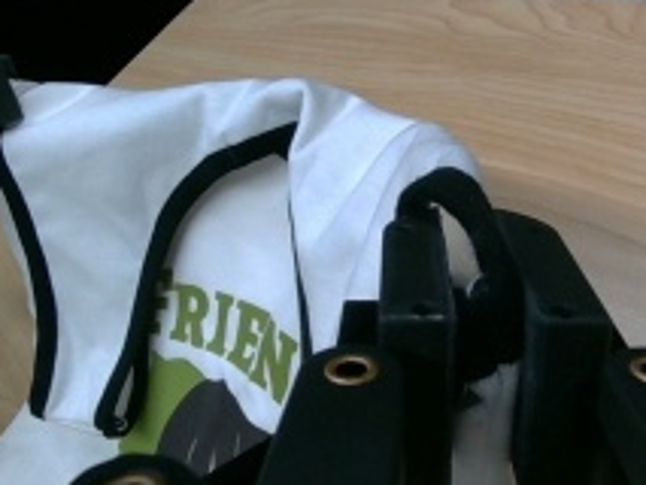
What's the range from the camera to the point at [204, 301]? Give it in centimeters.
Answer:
Approximately 23.6 cm
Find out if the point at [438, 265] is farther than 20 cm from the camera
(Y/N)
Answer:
N
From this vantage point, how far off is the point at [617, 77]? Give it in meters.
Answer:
Approximately 0.292 m
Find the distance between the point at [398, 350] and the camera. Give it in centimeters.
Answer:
Approximately 7.7 cm
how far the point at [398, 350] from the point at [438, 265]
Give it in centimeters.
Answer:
Approximately 1.6 cm
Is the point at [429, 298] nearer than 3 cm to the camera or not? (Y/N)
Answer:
N
